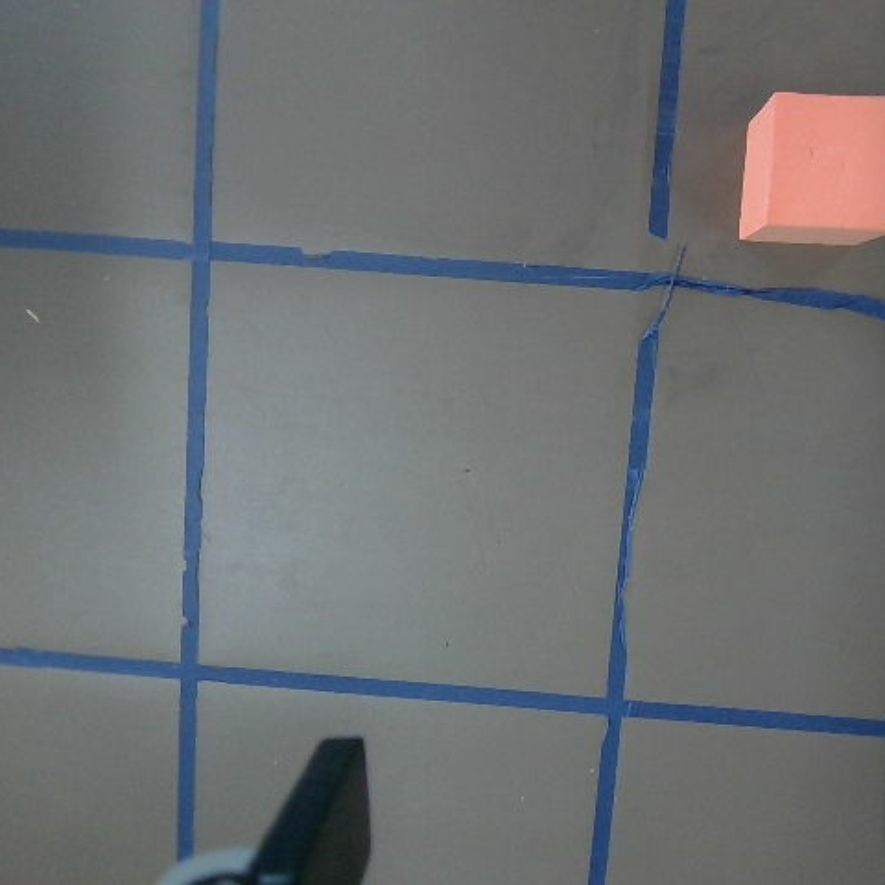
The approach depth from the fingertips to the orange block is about 25.1 cm.
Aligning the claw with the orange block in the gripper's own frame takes 10.7 cm to the right and 16.5 cm up.
